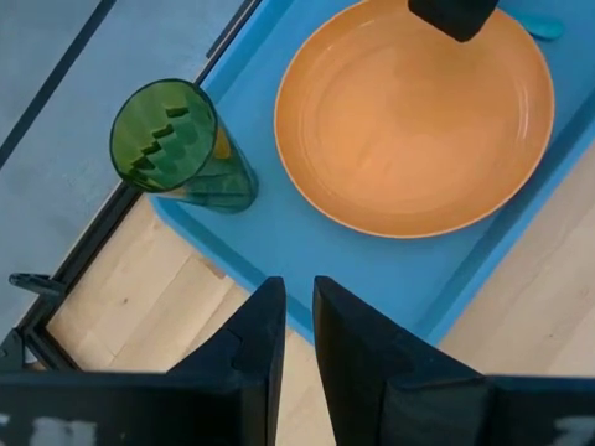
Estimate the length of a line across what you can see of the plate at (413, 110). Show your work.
Physical span ≈ 24.7 cm
Edge pixels: (275, 107), (549, 134)
Span in the image = √((549 - 275)² + (134 - 107)²) = 275 px
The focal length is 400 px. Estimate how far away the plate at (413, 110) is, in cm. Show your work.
Depth = focal length · physical span / span in the image = 400 · 24.7 / 275 = 35.9 cm
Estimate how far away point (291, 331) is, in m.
0.405
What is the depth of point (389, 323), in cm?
7.7
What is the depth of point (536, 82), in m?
0.355
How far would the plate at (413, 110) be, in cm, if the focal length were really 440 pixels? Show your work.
Depth = focal length · physical span / span in the image = 440 · 24.7 / 275 = 39.5 cm
